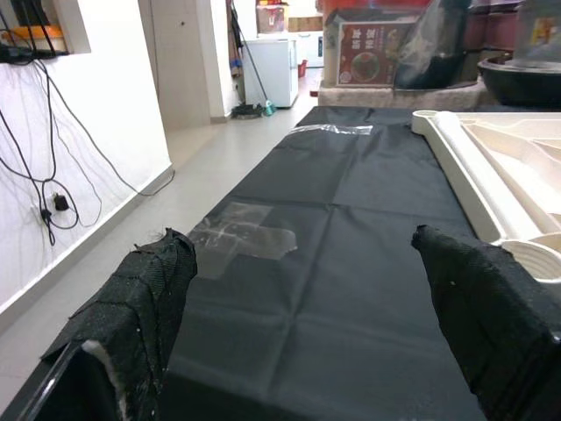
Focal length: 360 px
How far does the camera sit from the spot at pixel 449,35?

107.3 cm

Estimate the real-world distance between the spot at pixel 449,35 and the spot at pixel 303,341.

114.2 cm

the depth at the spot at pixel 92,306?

6.6 cm

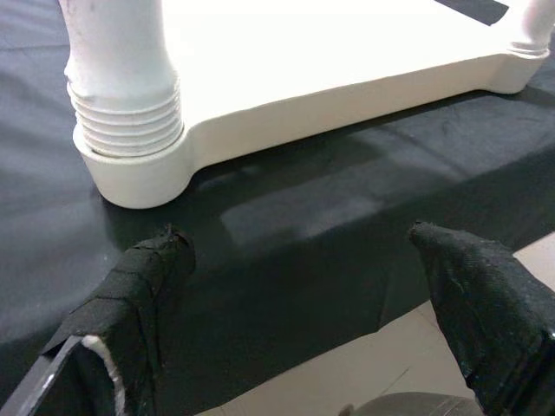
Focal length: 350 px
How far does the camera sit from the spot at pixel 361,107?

24.2 cm

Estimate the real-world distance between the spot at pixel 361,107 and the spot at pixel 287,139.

6.0 cm

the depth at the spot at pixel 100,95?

14.2 cm

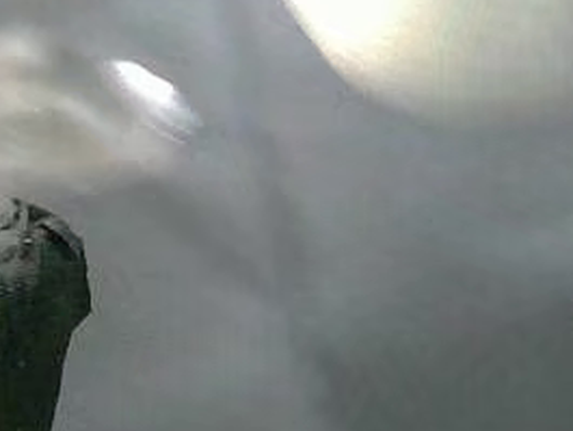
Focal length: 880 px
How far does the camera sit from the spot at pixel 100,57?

34.2 cm

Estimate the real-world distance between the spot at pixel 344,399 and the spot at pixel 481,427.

3.2 cm

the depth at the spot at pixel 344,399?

20.4 cm

